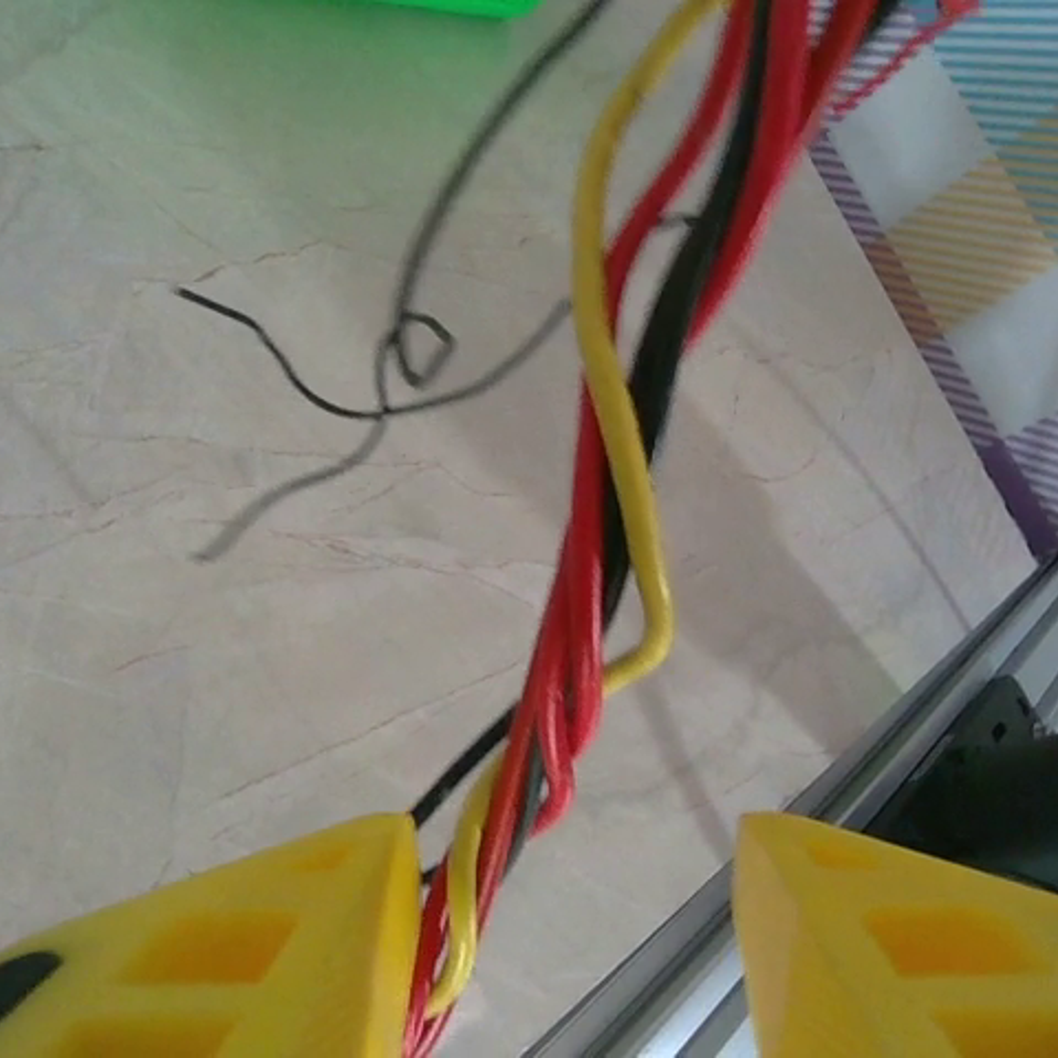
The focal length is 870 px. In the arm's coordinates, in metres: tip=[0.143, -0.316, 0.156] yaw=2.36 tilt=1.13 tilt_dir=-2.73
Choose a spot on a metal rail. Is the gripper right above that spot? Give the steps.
Metal rail: pixel (869, 772)
Spot straight below the gripper: (178, 956)
Gap right in the image ≈ 0.256 m
Gap up in the image ≈ 0.080 m
Image right, in the arm's axes = (cos(yaw), sin(yaw)) = (cos(2.36), sin(2.36)) = (-0.710, 0.704)
Image up, in the arm's axes = (-sin(yaw), cos(yaw)) = (-0.704, -0.710)
Move = gap right · image right + gap up · image up = 0.256 · (-0.710, 0.704) + 0.080 · (-0.704, -0.710) = (-0.238, 0.123) m
New position = tip + move = (0.143, -0.316) + (-0.238, 0.123) = (-0.095, -0.193) m
Length of the move = √((-0.238)² + 0.123²) = 0.268 m
Lined up (within 0.02 m)? 0.268 ≥ 0.02, so no
